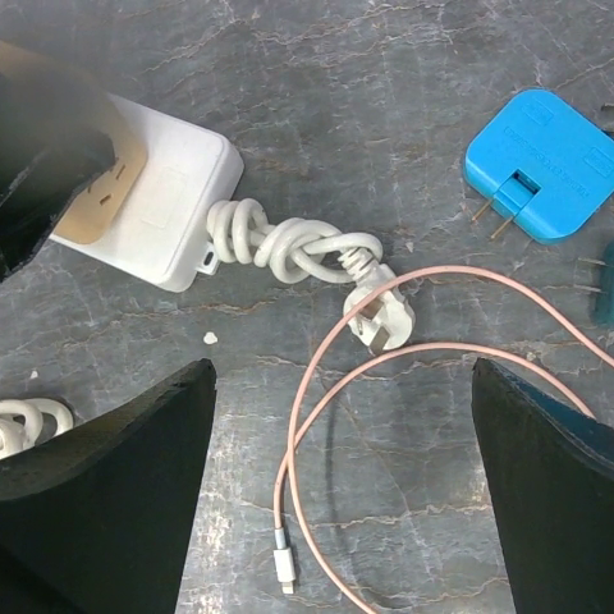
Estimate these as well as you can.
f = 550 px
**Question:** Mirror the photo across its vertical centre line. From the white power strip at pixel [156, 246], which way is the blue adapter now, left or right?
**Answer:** Left.

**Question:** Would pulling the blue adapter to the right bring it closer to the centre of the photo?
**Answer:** No.

